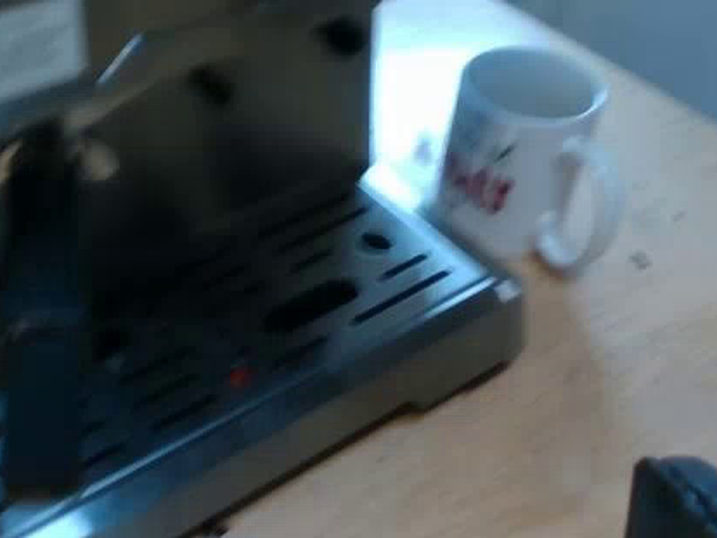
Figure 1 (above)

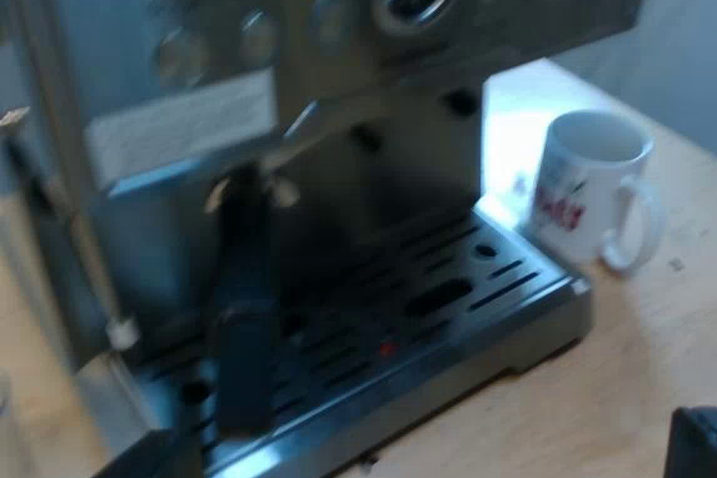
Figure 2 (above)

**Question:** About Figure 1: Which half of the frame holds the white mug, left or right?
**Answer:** Right.

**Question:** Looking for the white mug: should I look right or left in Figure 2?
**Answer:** Right.

